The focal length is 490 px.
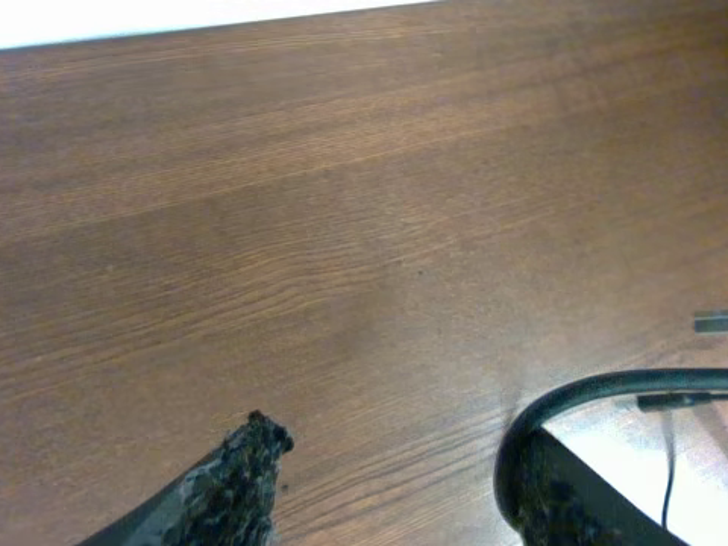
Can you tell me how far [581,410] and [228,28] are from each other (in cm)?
45.7

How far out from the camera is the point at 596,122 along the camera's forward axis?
50.1 cm

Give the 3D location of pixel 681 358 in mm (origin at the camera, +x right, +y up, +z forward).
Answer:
(312, -84, 457)

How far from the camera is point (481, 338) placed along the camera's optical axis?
0.42 m

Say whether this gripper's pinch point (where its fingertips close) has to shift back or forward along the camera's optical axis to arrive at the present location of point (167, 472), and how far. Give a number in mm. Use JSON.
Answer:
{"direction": "forward", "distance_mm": 253}

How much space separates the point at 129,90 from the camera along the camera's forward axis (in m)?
0.40

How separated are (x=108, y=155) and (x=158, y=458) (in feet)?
0.74

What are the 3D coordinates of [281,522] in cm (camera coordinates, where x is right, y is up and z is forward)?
(-5.8, -17.8, 35.5)

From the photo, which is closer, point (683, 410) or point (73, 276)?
point (73, 276)

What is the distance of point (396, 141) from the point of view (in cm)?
44.5

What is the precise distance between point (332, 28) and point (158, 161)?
0.20m

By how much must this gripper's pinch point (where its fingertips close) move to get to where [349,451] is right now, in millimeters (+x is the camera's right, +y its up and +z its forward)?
(-17, -101, 280)

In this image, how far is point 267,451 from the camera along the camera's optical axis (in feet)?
0.28

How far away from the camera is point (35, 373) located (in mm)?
346

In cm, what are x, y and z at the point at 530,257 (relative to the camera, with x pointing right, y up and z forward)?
(15.5, 1.5, 44.7)

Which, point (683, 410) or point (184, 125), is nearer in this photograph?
point (184, 125)

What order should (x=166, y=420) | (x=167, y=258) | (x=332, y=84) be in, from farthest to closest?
(x=332, y=84) > (x=167, y=258) > (x=166, y=420)

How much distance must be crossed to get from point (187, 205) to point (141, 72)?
0.12 metres

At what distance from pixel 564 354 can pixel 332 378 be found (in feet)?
0.69

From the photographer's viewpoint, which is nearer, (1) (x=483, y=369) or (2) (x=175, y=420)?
(2) (x=175, y=420)

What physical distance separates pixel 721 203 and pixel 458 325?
1.160 ft

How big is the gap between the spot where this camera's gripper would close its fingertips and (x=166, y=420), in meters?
0.31

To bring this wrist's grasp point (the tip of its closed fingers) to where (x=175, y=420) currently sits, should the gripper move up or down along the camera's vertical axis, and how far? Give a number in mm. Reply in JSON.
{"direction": "down", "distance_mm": 70}

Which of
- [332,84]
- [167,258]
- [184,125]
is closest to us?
[167,258]

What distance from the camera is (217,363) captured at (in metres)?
0.37

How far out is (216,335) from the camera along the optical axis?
1.230 ft

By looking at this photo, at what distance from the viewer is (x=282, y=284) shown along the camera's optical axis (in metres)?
0.39
